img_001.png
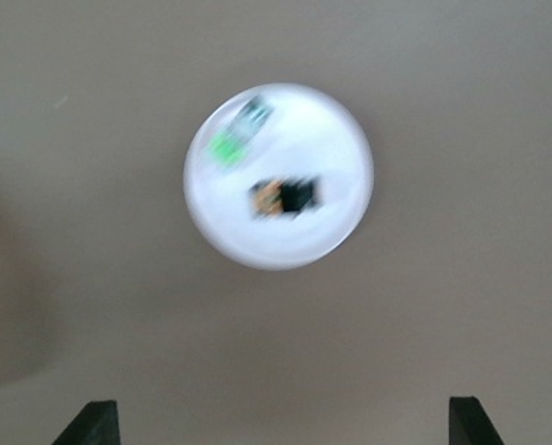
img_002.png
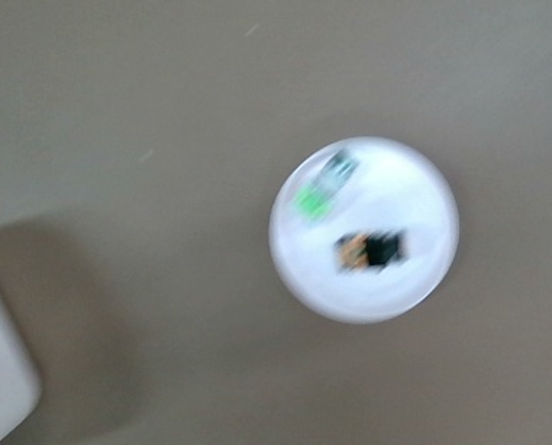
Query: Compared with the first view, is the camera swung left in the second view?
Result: Yes
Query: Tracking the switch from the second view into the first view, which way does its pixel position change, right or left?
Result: Left
